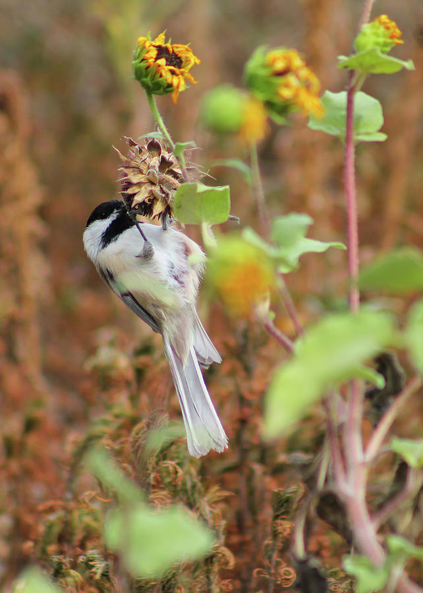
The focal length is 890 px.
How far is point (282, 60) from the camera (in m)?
0.402
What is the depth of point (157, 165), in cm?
50.8
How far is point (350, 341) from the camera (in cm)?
32.9
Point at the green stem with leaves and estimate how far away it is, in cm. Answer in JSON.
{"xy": [267, 231], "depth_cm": 40.4}
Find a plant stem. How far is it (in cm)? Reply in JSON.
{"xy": [352, 203], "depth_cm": 43.3}
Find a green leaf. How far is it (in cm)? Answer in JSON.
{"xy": [323, 364], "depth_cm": 32.4}
